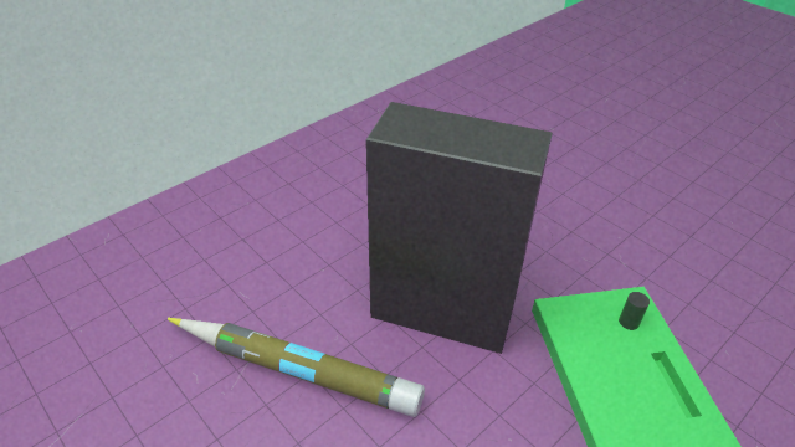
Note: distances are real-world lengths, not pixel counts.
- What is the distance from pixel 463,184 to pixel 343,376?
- 0.117 m
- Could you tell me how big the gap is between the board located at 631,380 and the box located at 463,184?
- 0.011 m
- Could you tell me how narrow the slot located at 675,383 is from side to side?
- 0.008 m
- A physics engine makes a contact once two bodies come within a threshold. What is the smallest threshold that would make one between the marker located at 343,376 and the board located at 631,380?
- 0.074 m
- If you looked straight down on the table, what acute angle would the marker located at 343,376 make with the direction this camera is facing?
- 71°
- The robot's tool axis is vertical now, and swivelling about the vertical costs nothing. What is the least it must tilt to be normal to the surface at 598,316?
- 0°
